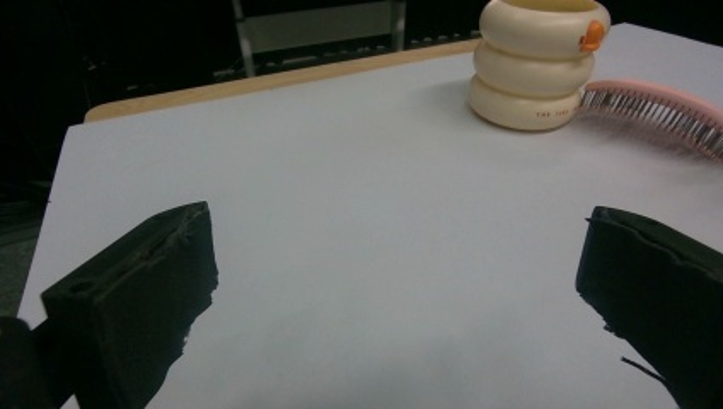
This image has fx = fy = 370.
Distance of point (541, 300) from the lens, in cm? 19.9
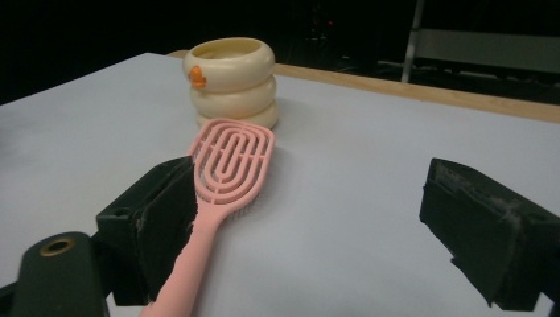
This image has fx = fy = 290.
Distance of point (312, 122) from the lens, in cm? 36.7
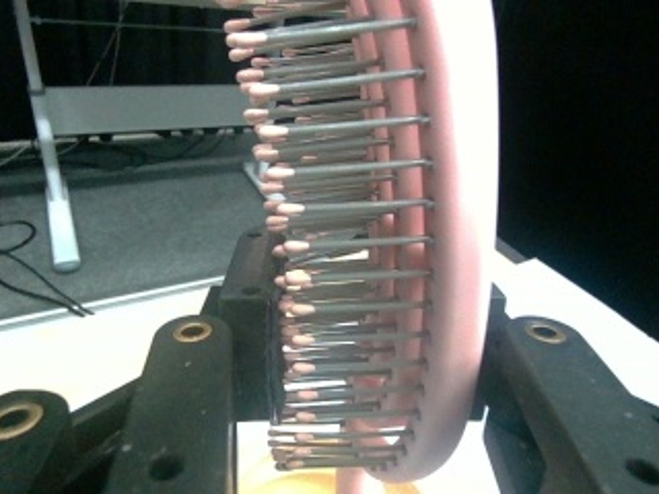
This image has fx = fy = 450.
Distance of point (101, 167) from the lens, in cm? 168.4
